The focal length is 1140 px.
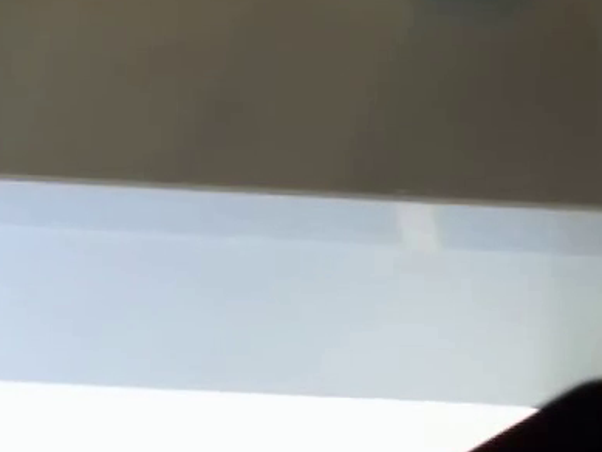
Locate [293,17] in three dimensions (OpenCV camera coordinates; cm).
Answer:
(-0.2, -5.9, 33.2)

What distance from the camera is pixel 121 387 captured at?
1.241 feet

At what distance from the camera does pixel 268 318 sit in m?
0.334

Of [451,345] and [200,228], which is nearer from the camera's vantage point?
[200,228]

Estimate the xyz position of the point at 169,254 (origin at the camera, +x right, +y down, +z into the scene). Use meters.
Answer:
(-0.033, 0.008, 0.317)

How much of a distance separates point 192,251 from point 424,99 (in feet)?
0.239

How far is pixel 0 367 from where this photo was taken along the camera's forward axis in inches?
14.86

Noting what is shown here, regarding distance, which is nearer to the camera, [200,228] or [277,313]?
[200,228]

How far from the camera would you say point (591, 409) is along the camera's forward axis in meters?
0.116

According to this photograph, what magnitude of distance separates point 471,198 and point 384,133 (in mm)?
32

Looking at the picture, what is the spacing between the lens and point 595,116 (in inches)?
11.60

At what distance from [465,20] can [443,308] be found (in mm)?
83

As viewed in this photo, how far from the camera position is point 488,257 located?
0.966 ft

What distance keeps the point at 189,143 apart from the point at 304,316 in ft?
0.199

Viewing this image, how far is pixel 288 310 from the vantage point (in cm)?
32.9

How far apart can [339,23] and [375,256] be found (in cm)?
7.1

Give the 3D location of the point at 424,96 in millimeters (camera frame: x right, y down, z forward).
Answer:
(33, -35, 306)

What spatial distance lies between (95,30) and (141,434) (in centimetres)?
30.7

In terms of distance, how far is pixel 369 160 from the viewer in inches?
11.56

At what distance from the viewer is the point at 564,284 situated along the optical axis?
11.73 inches
